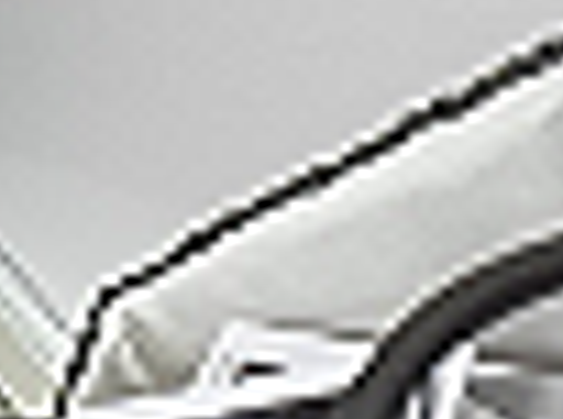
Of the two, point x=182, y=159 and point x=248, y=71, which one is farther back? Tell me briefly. Point x=182, y=159.
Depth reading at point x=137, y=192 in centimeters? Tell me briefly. 117.4 centimetres from the camera.
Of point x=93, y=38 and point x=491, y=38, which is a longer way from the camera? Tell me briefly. Looks like point x=93, y=38.
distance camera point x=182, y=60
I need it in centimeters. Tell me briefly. 94.4 centimetres.
